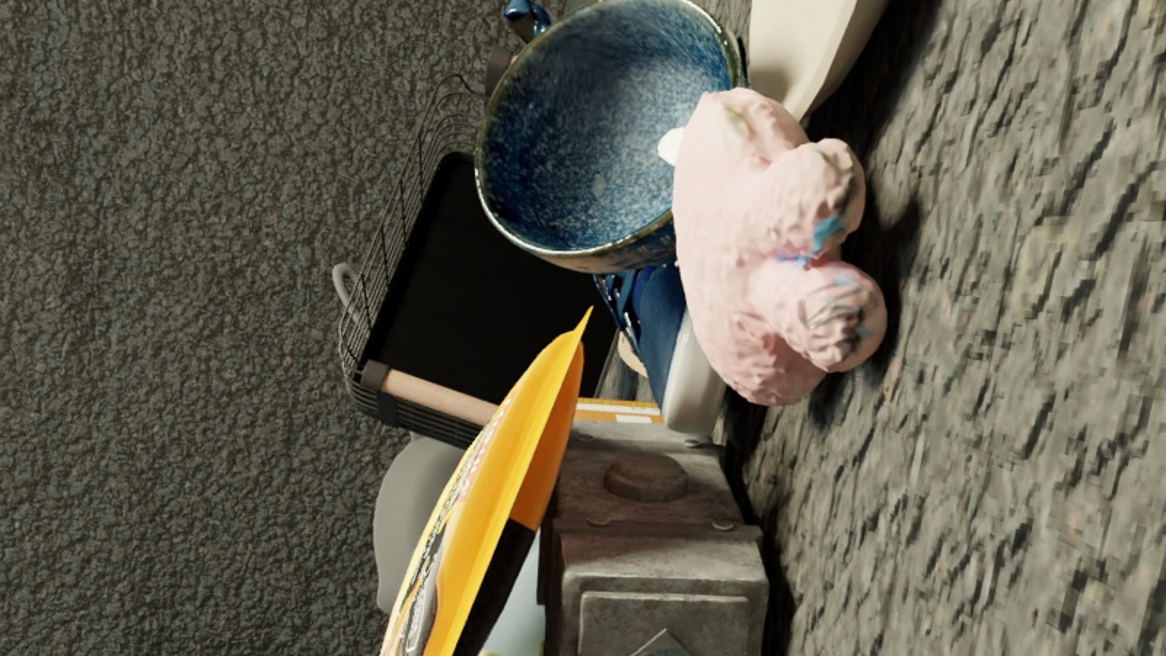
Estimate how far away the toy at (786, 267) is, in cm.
44.0
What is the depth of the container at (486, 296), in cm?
87.3
